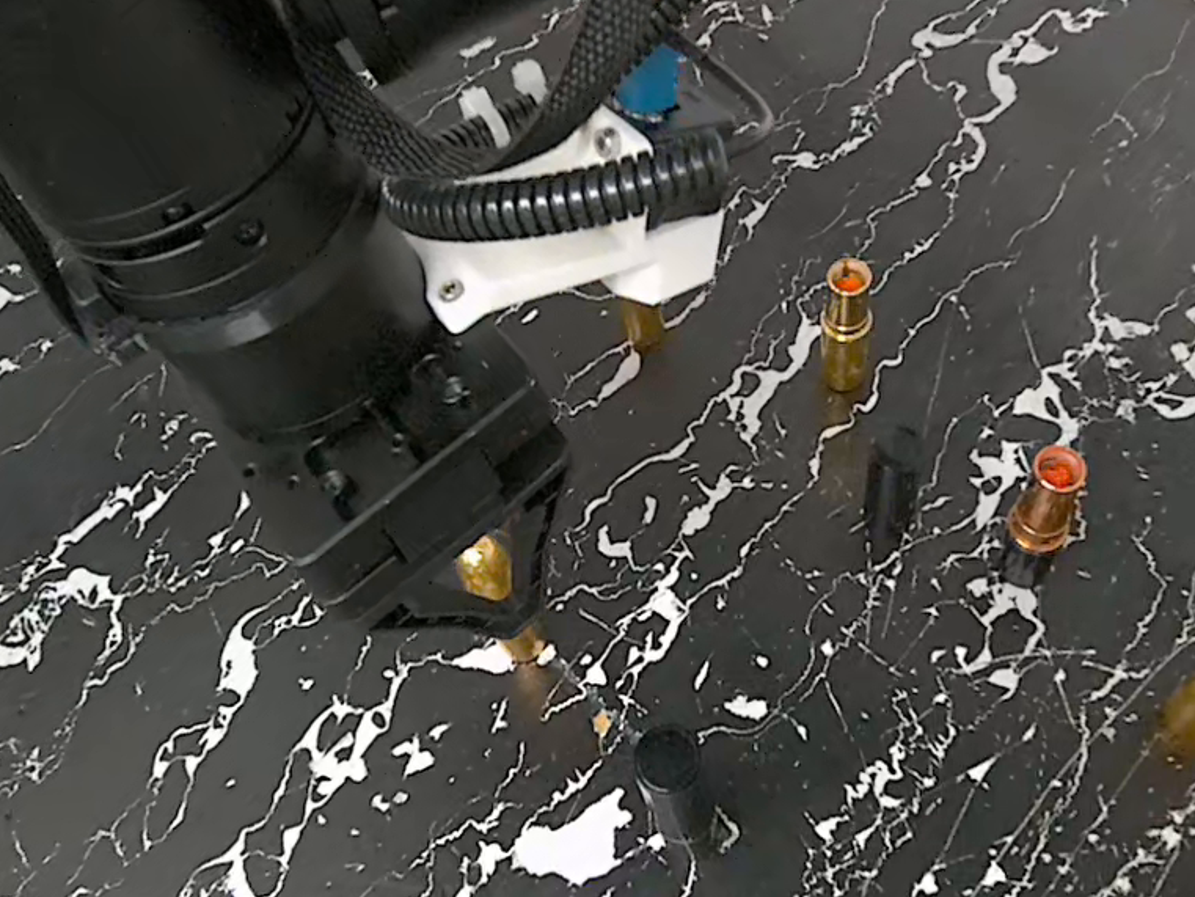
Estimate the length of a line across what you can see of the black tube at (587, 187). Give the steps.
Real size ~ 6.1 cm
Opposite edges: (391, 219), (726, 166)
Size in the image = sqrt((726 - 391)**2 + (219 - 166)**2) = 339 px
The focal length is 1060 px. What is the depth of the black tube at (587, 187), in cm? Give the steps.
Distance = focal length * real size / size in the image = 1060 * 6.1 / 339 = 19.1 cm
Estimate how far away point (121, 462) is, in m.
0.46
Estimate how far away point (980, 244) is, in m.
0.47
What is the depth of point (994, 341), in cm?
44.7
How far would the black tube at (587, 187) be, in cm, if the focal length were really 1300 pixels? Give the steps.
Distance = focal length * real size / size in the image = 1300 * 6.1 / 339 = 23.4 cm
